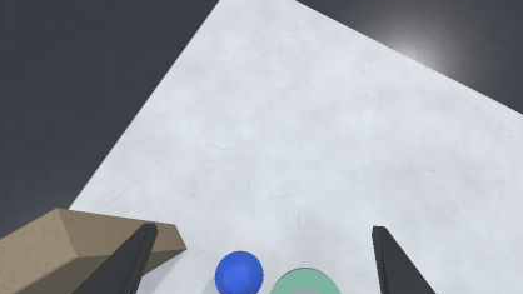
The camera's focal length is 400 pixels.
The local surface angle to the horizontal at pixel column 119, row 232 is 90 deg.
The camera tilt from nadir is 14 deg.
